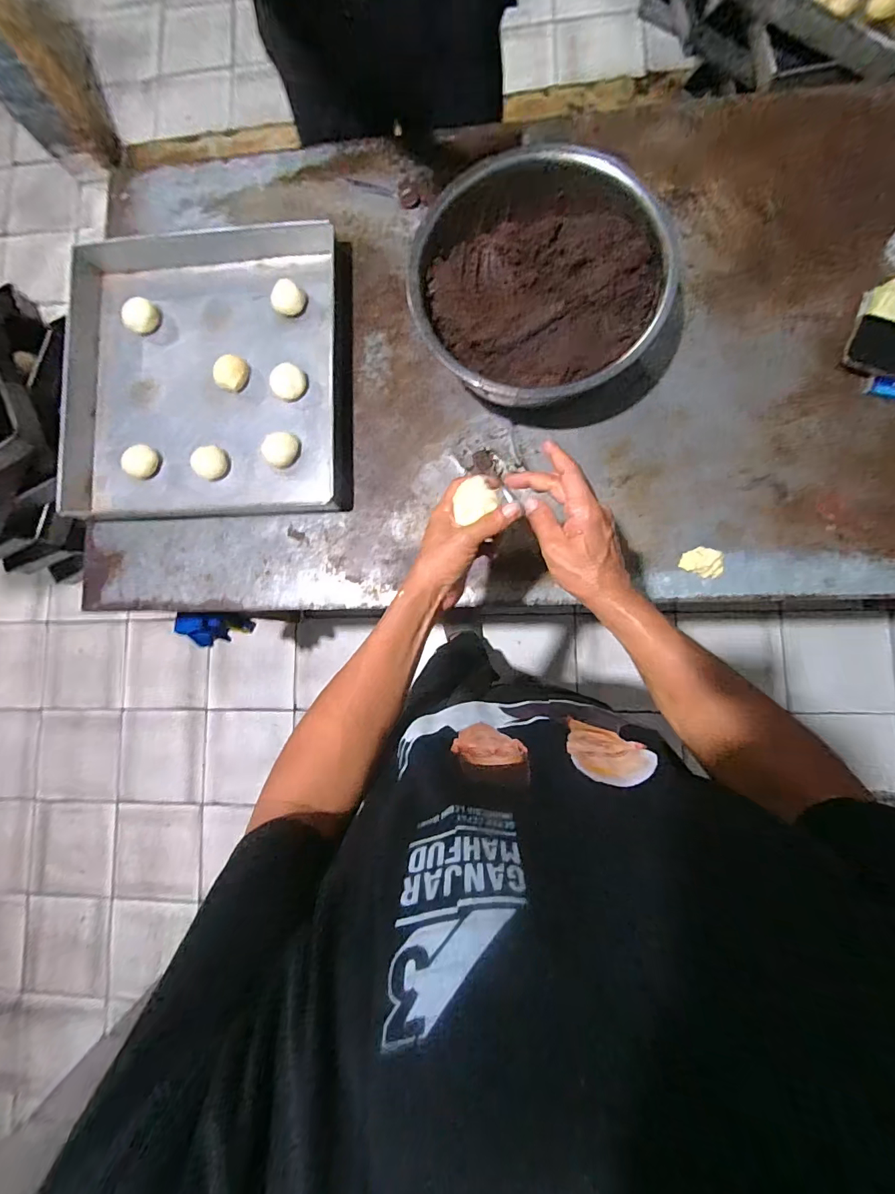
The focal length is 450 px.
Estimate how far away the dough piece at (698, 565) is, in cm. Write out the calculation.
Edges: (678, 562), (724, 562)
True span ≈ 6.6 cm
Span in pixels = 724 - 678 = 46 px
Distance from the camera = focal length * true span / span in pixels = 450 * 6.6 / 46 = 64.6 cm
